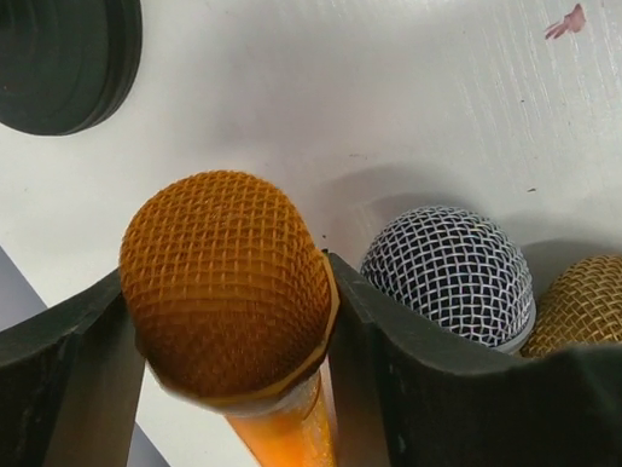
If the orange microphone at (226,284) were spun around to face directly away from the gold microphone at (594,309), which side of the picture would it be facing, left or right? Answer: left
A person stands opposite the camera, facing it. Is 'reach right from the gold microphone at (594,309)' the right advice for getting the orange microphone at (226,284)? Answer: yes
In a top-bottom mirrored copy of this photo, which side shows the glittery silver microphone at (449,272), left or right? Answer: right
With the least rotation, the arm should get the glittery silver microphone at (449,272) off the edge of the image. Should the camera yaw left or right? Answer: left
